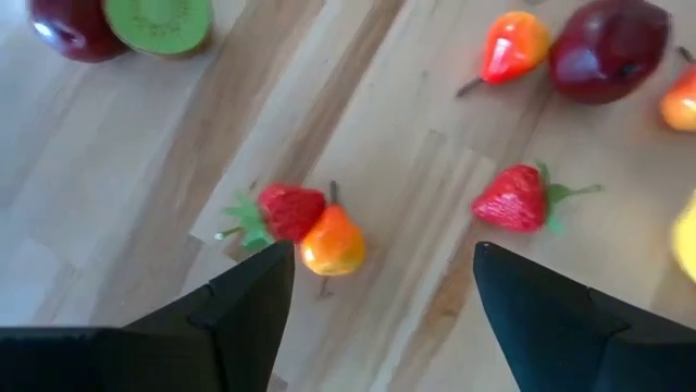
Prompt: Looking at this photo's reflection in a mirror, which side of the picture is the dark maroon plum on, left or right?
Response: left

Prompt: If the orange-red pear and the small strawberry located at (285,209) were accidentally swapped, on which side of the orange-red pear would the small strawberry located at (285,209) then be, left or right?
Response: right

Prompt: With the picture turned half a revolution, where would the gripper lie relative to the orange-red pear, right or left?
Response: right

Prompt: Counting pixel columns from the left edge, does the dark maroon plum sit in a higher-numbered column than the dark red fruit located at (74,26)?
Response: yes

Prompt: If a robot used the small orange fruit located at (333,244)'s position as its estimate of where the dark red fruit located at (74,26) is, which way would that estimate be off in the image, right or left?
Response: right

